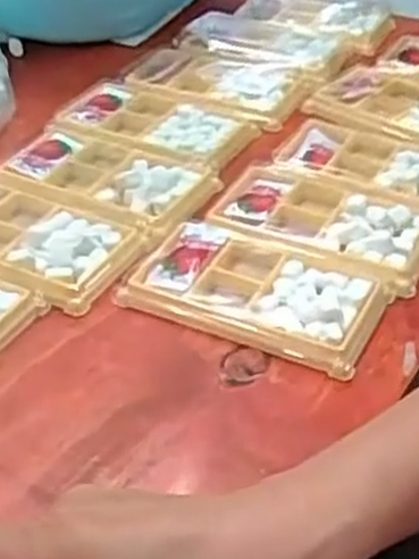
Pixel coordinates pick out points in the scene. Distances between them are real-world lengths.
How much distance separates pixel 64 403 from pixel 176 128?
0.262 meters

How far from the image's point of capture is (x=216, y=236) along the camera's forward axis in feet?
1.615

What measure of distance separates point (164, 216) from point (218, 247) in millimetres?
44

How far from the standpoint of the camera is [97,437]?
384 mm

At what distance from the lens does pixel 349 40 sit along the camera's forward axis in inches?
28.36

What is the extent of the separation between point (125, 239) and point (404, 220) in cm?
16.8

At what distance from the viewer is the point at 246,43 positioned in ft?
2.283

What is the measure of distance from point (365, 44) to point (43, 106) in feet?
0.908

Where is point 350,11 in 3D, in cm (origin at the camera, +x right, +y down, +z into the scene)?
(12.6, -23.6, 76.8)

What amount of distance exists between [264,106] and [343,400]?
0.957 ft

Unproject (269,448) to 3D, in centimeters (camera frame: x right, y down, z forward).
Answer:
(2.8, 7.9, 38.1)

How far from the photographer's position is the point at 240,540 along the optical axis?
264 mm

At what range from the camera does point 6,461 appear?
14.66 inches

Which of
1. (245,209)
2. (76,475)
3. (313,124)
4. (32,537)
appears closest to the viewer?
(32,537)

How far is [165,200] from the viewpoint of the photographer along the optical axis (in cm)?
52.5

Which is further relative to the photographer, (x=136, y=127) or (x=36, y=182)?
(x=136, y=127)

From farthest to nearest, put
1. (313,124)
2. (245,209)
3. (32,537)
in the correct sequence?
(313,124), (245,209), (32,537)

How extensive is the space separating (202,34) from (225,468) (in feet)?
1.456

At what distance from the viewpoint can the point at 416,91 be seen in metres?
0.650

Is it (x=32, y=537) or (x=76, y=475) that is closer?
(x=32, y=537)

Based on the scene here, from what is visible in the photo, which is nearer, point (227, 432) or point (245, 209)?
point (227, 432)

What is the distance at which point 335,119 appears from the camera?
2.018 feet

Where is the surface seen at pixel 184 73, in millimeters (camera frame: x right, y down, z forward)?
(-20, -160, 670)
